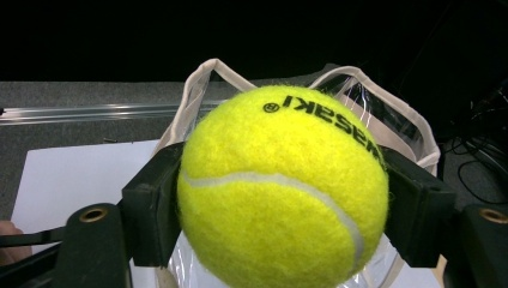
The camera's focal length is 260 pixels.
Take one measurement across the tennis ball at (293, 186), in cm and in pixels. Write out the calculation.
Physical size ≈ 5.8 cm
Opposite edges: (177, 186), (387, 186)
Size in pixels = 387 - 177 = 210 px
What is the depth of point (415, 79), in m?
1.29
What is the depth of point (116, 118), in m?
1.22
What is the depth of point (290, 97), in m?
0.07
